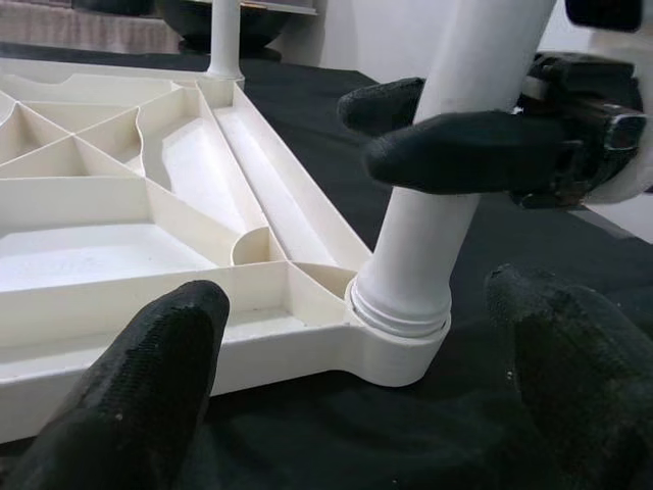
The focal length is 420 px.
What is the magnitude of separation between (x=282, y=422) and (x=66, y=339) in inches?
4.17

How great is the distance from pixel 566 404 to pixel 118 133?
0.40 meters

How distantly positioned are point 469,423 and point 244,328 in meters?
0.12

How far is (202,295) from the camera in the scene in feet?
0.28

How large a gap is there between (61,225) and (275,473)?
208 millimetres

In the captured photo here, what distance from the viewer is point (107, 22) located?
1.15 metres

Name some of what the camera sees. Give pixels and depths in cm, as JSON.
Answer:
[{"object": "corner socket", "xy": [400, 338], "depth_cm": 19.3}]

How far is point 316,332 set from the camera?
0.18 meters

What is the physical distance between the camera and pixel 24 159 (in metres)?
0.28

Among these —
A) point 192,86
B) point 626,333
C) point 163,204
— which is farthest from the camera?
point 192,86

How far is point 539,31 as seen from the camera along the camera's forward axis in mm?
141

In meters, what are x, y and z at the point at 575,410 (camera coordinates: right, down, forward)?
(0.040, 0.028, 0.068)

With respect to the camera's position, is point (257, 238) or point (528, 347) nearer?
point (528, 347)

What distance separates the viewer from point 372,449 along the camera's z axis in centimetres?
18.0

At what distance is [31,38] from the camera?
3.586 ft

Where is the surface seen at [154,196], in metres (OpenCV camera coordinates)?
(-0.117, -0.031, 0.272)

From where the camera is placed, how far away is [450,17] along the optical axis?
146 mm

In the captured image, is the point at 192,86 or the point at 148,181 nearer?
the point at 148,181
